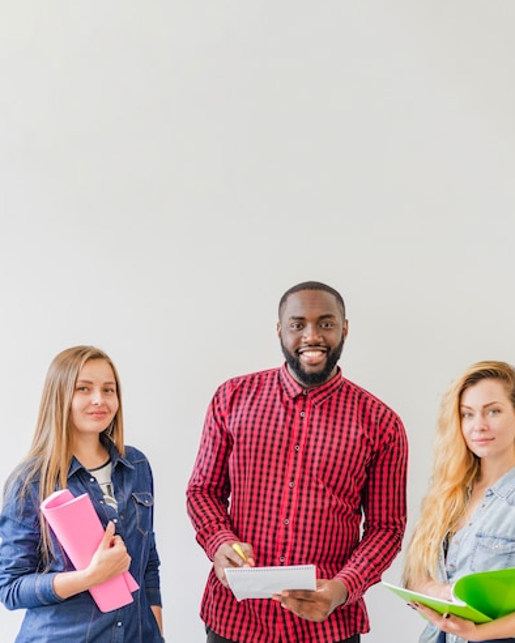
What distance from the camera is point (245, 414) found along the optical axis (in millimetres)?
2538

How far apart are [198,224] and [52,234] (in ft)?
1.89

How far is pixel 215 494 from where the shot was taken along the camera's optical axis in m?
2.58

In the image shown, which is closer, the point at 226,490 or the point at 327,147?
the point at 226,490

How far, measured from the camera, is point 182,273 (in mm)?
3172

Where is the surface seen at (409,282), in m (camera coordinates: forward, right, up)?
(3.06, 0.56, 0.14)

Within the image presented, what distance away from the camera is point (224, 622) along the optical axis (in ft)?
7.93

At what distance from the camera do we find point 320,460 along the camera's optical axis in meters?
2.45

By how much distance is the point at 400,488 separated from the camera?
2516 mm

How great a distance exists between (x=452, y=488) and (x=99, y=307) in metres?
1.53

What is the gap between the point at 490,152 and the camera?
3061mm

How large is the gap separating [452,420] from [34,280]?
1736 mm

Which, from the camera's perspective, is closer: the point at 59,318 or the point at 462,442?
the point at 462,442

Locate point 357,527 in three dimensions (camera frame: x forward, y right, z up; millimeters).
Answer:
(2523, 304, -626)

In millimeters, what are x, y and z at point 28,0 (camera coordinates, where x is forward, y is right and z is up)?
(3319, -901, 1260)

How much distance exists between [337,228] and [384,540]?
1.20 m

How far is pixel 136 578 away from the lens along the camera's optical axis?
94.4 inches

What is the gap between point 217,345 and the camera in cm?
313

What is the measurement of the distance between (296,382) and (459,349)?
2.63 ft

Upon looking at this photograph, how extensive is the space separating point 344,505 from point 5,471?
4.75 feet
